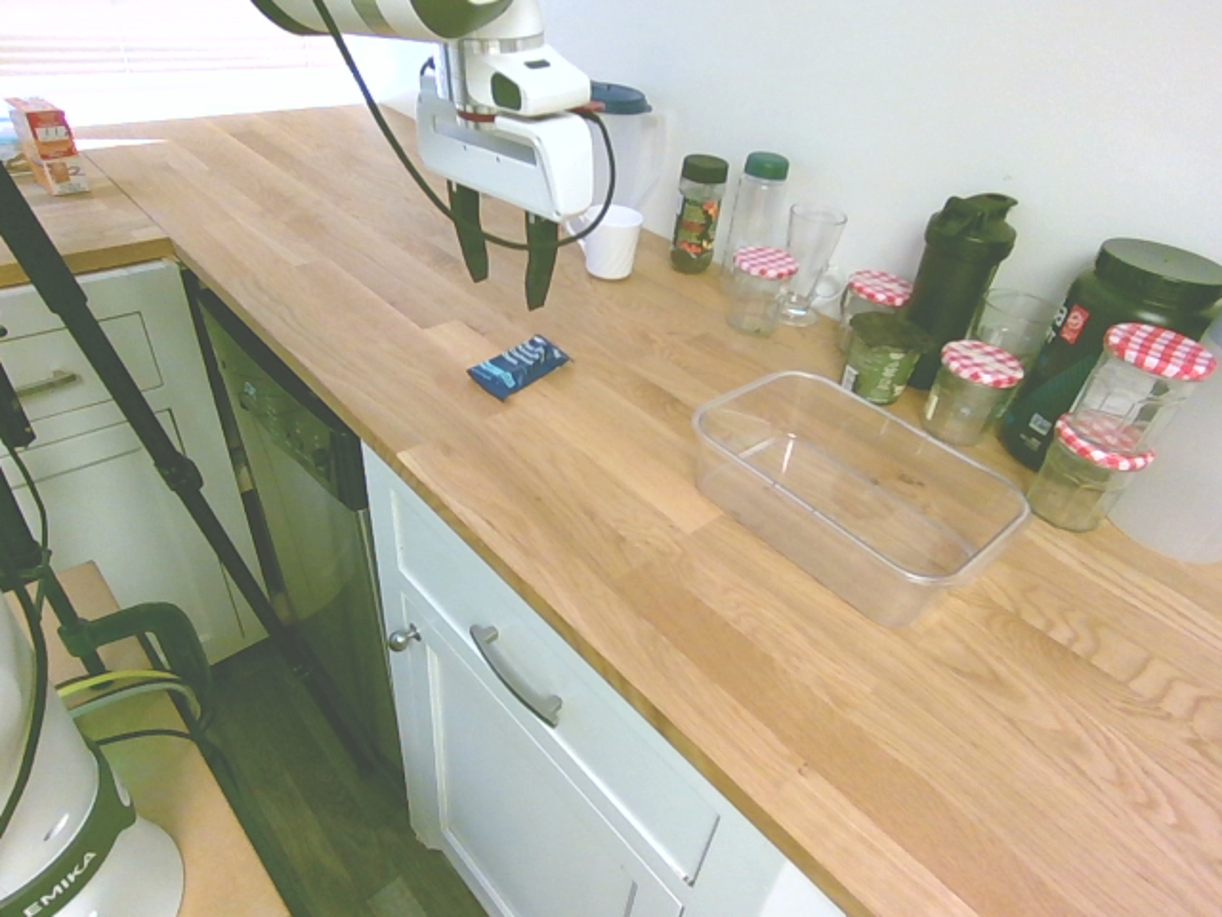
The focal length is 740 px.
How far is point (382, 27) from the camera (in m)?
0.500
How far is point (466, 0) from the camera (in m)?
0.476
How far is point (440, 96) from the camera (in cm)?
64.7
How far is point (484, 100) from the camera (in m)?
0.579
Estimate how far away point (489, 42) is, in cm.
56.9
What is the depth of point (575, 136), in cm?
58.4
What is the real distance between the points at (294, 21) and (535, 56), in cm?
17.4
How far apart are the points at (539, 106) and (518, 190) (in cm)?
8.2
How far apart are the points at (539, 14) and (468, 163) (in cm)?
13.5
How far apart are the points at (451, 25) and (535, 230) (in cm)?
18.1
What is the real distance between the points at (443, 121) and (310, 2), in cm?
17.0
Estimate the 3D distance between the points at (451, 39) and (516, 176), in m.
0.133
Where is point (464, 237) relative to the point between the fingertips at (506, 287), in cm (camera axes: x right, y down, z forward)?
-4.0, -4.7, -0.4
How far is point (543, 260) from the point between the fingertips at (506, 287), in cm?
7.1
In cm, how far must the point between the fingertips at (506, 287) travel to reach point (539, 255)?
7.6
